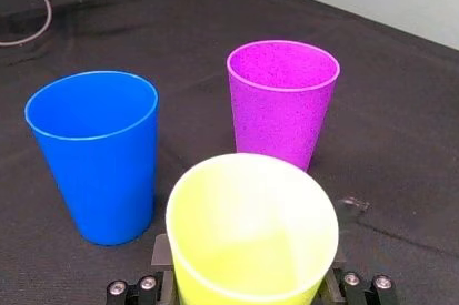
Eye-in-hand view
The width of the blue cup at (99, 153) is five centimetres.
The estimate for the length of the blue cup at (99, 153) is nine centimetres.
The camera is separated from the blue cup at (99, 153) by nineteen centimetres.
